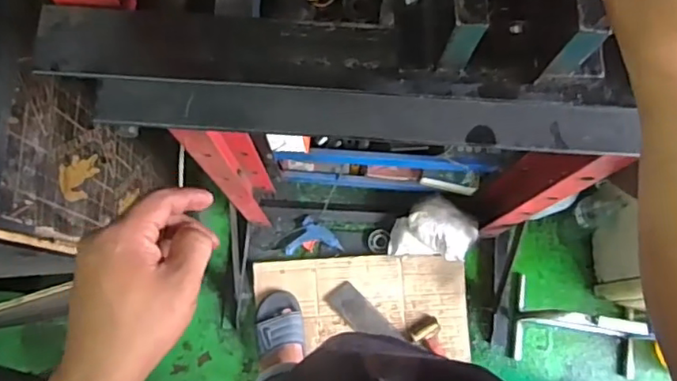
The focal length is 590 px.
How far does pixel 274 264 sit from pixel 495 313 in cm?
54.5

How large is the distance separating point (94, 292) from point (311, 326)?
1109 millimetres

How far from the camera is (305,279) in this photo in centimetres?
144.2

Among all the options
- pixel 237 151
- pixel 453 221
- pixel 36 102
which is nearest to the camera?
pixel 36 102

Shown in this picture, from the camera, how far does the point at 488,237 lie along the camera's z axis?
4.609 feet

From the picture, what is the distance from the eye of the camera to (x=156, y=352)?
369mm

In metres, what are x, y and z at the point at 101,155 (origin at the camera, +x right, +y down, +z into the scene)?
(-0.324, -0.048, 0.810)

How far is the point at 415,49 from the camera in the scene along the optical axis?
0.413 m

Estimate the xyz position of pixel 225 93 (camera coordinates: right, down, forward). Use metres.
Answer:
(-0.101, -0.087, 0.531)

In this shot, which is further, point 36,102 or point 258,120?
point 36,102

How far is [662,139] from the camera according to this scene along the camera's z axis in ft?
0.966

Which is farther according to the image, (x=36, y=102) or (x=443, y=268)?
(x=443, y=268)

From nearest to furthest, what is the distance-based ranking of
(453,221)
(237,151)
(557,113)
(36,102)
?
1. (557,113)
2. (36,102)
3. (237,151)
4. (453,221)

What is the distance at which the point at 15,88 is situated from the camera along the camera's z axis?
0.597 metres

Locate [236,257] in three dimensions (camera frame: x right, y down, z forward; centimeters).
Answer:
(-23.4, 15.4, 136.4)

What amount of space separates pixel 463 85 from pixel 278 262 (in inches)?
42.34

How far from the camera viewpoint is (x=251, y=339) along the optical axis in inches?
56.93

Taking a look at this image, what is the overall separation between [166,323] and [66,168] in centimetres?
41.1

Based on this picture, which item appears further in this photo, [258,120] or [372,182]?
[372,182]

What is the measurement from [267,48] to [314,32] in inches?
1.44

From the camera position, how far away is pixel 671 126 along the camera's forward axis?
28.7 cm

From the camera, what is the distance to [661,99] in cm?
28.2

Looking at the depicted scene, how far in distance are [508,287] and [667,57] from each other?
121.3cm
